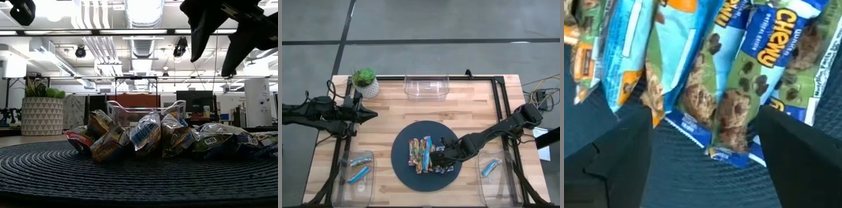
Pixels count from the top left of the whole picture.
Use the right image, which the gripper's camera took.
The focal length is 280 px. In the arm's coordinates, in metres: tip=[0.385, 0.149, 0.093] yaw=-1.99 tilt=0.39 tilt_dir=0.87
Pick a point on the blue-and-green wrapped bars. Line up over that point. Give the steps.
Blue-and-green wrapped bars: pixel (773, 48)
Where the gripper would land: (743, 76)
Offset right in the picture: about 0.016 m
Offset up in the picture: about 0.018 m
Picture right, in the arm's axes = (cos(yaw), sin(yaw)) = (cos(-1.99), sin(-1.99)) = (-0.407, -0.913)
Picture up, in the arm's axes = (-sin(yaw), cos(yaw)) = (0.913, -0.407)
Move = offset right * picture right + offset up * picture up = 0.016 * (-0.407, -0.913) + 0.018 * (0.913, -0.407) = (0.010, -0.022) m
Target = tip + move = (0.385, 0.149) + (0.010, -0.022) = (0.395, 0.127) m
Distance to move = sqrt(0.010^2 + (-0.022)^2) = 0.024 m
Lined up to begin with (within 0.02 m)? 0.024 >= 0.02, so no
